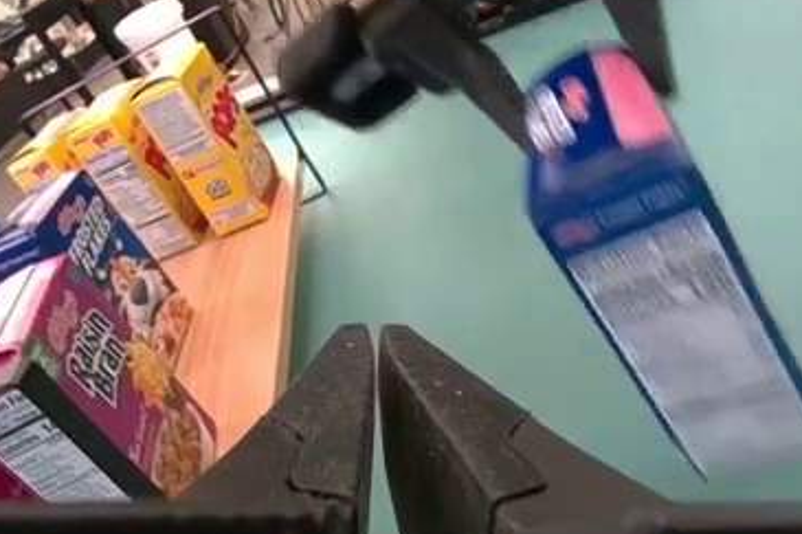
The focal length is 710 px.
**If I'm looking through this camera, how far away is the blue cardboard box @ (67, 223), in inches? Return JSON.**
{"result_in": 15.4}

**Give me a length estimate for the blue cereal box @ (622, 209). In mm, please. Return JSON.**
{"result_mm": 134}

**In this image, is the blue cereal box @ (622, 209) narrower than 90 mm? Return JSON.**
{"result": true}

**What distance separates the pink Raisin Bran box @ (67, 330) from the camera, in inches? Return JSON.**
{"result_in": 11.1}

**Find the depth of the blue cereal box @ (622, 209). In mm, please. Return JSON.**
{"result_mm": 179}

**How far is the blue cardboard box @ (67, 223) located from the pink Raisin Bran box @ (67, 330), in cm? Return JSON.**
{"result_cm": 12.3}

